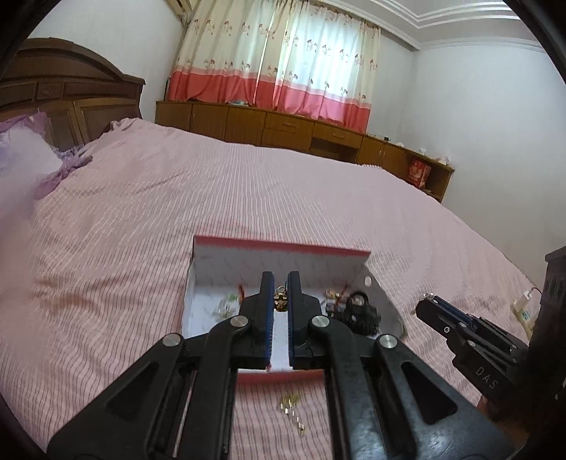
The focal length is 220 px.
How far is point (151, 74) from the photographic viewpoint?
1383 millimetres

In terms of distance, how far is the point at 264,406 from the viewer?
0.17 meters

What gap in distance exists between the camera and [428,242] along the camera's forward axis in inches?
22.03

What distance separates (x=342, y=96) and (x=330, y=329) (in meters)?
2.98

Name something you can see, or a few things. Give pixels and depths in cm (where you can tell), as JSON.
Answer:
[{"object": "small gold trinket", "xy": [281, 302], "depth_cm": 11.7}, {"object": "short gold chain", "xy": [293, 407]}, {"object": "pink striped bed", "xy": [212, 194], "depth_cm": 55.8}, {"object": "box", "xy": [283, 247], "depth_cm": 29.4}]

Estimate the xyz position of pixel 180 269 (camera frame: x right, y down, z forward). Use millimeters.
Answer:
(-151, 62, 302)

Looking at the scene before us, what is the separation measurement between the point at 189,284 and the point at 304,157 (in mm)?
992

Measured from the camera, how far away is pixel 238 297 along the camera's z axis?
0.29m

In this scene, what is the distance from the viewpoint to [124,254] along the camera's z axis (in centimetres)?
29.0

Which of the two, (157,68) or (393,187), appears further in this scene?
(157,68)

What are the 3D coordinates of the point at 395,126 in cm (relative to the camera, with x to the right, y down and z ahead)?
(159.8, -141.0, 247.1)

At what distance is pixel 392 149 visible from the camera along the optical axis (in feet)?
6.62

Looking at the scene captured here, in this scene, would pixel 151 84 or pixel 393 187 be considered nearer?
pixel 393 187

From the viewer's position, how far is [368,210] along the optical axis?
68.1cm

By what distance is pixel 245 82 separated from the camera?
2.02 meters

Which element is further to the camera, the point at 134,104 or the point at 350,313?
the point at 134,104

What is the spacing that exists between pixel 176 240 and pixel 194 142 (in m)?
0.76

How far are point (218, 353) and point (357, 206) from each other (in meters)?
0.70
